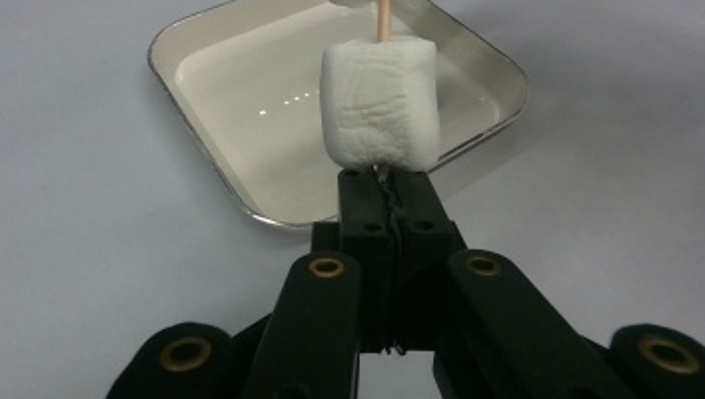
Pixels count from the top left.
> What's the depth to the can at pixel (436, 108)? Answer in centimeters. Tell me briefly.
This photo doesn't show any can.
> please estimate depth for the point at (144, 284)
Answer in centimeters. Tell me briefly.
16.6 cm from the camera.
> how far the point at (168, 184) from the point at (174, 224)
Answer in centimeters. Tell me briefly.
Roughly 2.2 cm in a straight line.
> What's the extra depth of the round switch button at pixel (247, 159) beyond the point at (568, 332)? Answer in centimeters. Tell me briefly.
The camera can't see the round switch button from here.
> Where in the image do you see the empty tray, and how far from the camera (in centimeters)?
(204, 140), 19.2 cm
